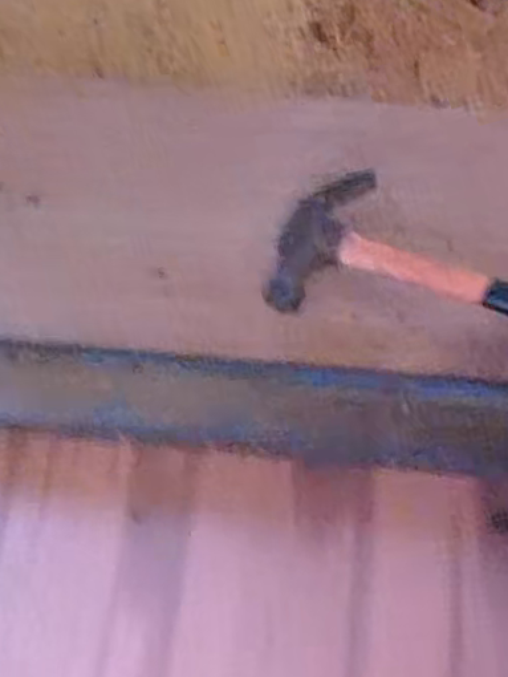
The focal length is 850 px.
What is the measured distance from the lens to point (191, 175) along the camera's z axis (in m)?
0.600

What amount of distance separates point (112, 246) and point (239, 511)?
0.202 meters

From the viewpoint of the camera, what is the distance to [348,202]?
57.1cm

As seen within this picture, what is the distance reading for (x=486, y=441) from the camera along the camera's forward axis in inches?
20.12

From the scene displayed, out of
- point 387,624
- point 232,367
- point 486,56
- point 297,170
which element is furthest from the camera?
point 486,56

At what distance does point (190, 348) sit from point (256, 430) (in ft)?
0.232

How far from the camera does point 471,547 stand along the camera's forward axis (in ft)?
1.643

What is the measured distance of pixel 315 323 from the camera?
1.825 ft

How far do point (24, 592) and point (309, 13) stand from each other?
1.251 m

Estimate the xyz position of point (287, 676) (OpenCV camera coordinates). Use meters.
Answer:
(0.019, 0.187, 0.480)

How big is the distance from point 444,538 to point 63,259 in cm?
31.1

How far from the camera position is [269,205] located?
0.590 metres

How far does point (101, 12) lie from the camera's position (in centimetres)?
101.7

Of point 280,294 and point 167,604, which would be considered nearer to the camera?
point 167,604

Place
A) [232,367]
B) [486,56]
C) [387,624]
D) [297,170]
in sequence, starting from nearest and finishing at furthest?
[387,624] < [232,367] < [297,170] < [486,56]

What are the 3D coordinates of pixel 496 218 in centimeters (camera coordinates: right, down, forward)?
(16.9, -8.4, 58.0)

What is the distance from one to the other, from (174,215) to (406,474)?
0.776 ft

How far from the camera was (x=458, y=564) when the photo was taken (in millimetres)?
499

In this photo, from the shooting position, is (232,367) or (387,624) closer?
(387,624)

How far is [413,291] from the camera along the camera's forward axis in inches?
22.08

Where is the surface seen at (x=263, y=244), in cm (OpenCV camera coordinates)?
(0.7, -6.4, 57.6)

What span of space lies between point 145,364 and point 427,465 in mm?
186
